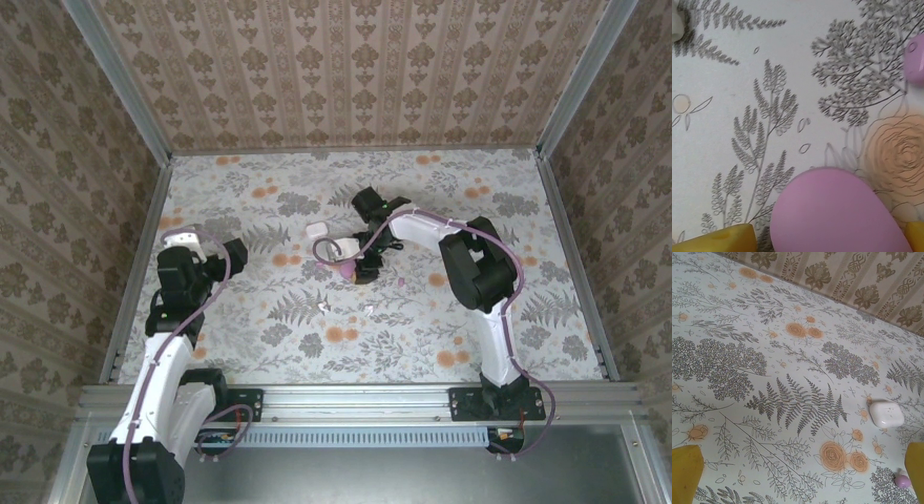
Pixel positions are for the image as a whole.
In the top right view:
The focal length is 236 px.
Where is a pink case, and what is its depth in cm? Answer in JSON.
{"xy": [843, 240], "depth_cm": 7.0}
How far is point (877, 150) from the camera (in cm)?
10.6
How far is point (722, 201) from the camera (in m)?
0.10
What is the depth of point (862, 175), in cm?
10.5
